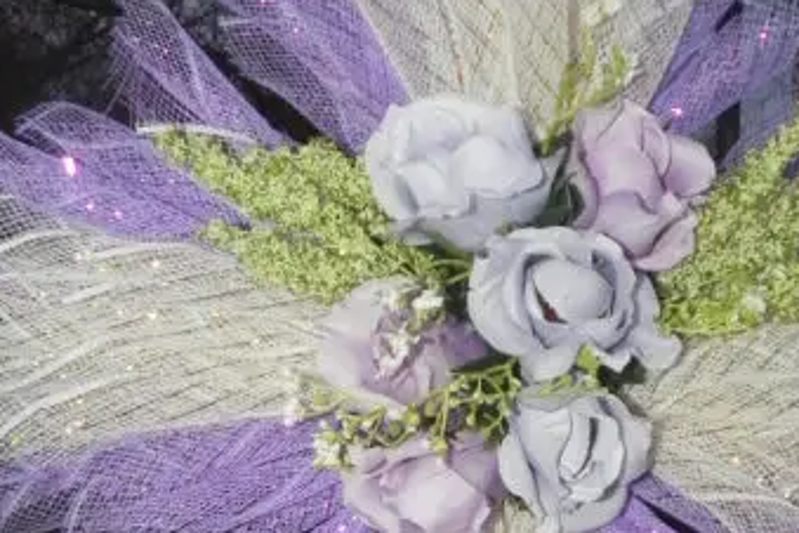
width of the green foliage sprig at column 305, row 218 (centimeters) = 6.5
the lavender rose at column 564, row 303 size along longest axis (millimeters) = 89
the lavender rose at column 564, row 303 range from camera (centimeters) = 83.5
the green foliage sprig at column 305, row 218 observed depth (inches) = 34.1
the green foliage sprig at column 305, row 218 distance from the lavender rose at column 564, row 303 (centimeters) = 12.0
